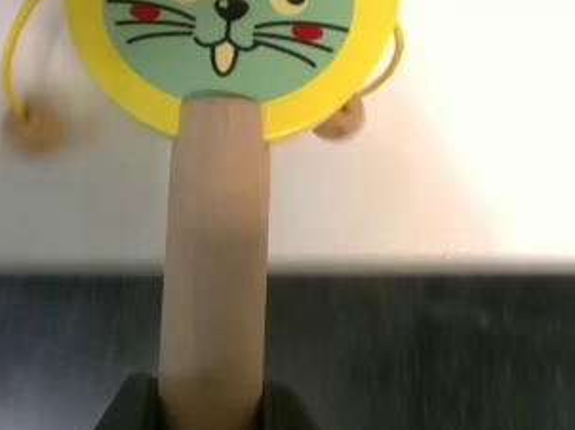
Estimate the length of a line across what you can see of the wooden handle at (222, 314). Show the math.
True size ≈ 1.4 cm
Opposite edges: (162, 311), (262, 316)
Size in the image = √((262 − 162)² + (316 − 311)²) = 100 px
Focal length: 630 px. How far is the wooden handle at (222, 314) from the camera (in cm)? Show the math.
Depth = focal length × true size / size in the image = 630 × 1.4 / 100 = 8.8 cm
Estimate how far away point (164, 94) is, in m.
0.09
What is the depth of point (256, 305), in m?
0.09
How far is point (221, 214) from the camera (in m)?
0.08
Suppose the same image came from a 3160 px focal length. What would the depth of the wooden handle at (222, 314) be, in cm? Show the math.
Depth = focal length × true size / size in the image = 3160 × 1.4 / 100 = 44.2 cm
